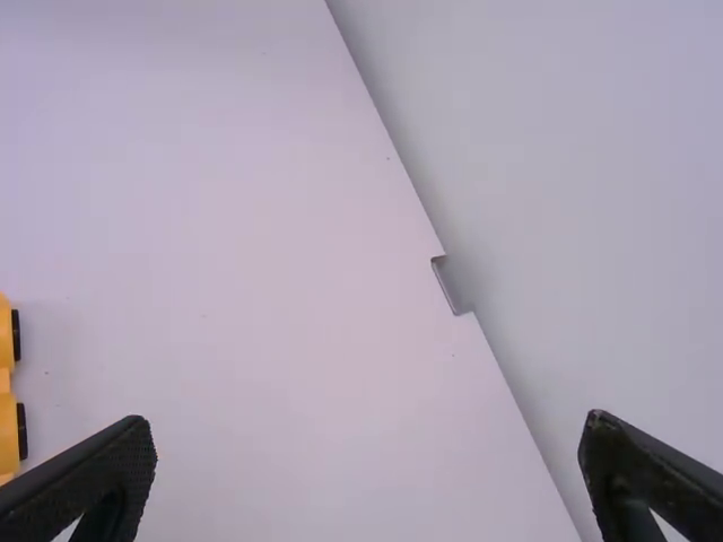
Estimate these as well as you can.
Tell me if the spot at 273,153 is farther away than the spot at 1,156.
yes
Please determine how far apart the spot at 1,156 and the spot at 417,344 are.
0.327 meters
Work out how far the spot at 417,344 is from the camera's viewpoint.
0.397 meters
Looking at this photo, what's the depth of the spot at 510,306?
0.456 meters
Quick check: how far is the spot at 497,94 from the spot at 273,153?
0.227 meters
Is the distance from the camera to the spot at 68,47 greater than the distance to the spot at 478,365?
no
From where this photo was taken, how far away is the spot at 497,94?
0.435 meters
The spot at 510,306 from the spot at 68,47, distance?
0.440 meters
